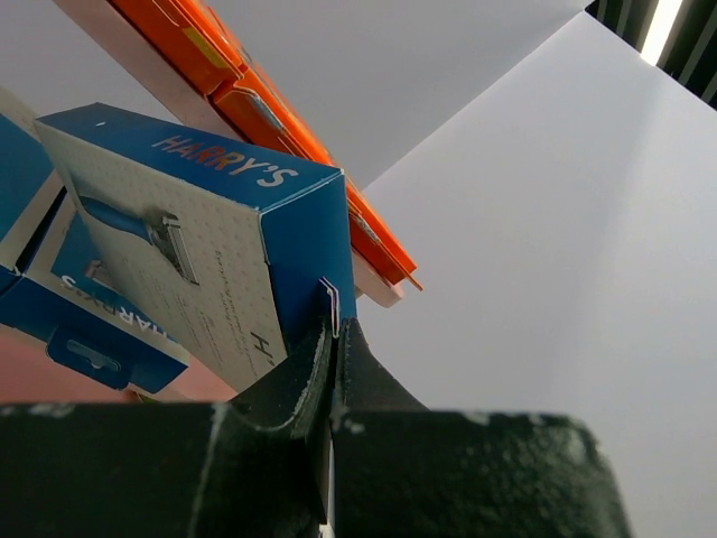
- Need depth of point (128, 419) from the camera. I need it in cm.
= 3
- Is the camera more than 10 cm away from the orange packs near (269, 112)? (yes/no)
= yes
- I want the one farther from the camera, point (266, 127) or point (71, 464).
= point (266, 127)
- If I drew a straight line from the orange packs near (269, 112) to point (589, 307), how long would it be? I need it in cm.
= 68
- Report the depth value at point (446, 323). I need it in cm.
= 80
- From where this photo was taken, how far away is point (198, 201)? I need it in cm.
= 14
